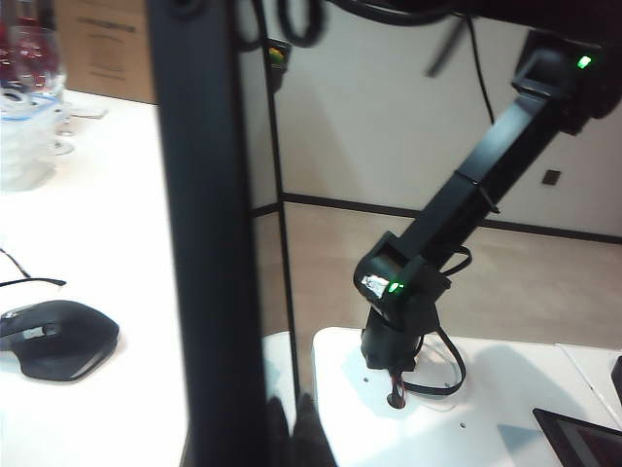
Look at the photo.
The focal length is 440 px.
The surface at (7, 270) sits 20.0 in from the camera.
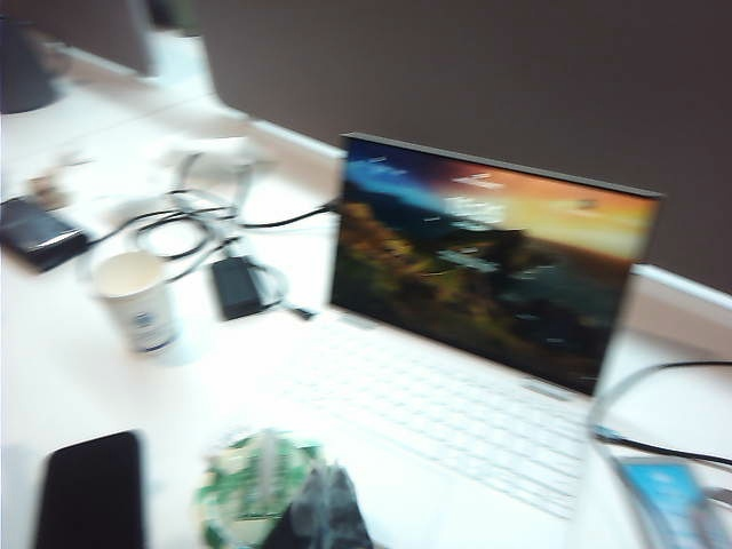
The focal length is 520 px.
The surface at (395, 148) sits 20.2 in from the camera.
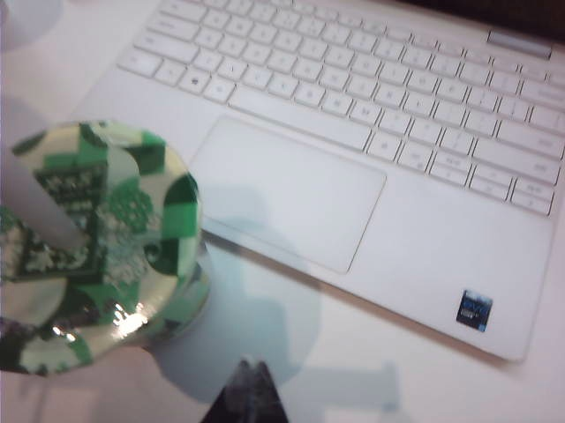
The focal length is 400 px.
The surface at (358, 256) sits 8.5 in from the camera.
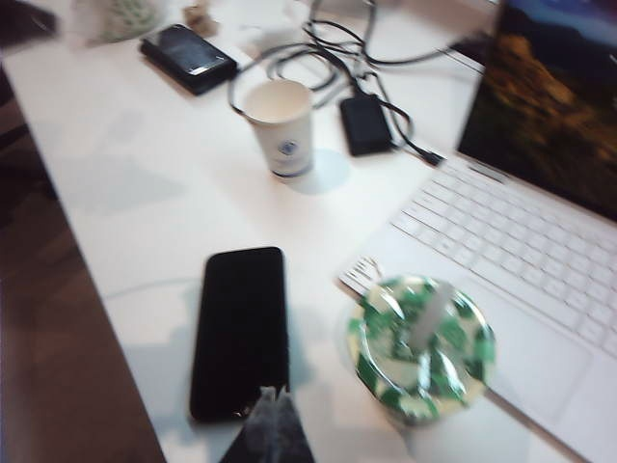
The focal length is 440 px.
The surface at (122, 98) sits 25.7 in from the camera.
